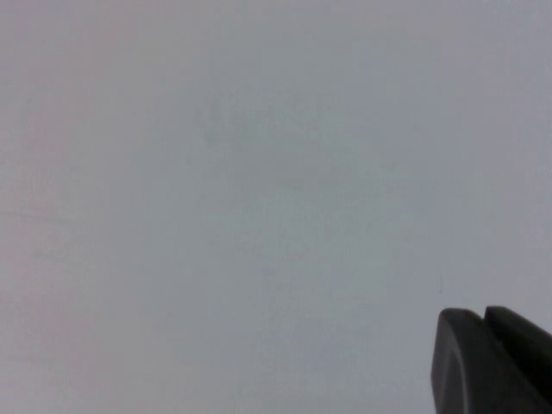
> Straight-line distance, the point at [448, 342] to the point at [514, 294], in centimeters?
56.4
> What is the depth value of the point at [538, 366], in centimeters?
9.1
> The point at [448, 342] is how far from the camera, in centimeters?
10.6
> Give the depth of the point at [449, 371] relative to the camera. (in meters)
0.104
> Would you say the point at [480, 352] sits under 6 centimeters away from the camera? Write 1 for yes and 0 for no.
0
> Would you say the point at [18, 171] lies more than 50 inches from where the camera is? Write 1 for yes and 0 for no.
0
